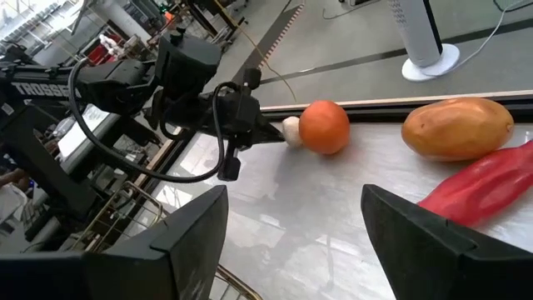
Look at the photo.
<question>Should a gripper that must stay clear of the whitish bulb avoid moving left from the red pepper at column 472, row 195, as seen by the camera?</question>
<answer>yes</answer>
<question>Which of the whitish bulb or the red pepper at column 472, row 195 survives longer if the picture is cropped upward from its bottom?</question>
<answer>the whitish bulb</answer>
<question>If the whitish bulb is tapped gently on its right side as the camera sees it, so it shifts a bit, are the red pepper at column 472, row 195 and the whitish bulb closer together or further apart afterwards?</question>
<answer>further apart</answer>
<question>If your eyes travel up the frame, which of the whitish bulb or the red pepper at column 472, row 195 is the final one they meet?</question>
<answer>the whitish bulb</answer>
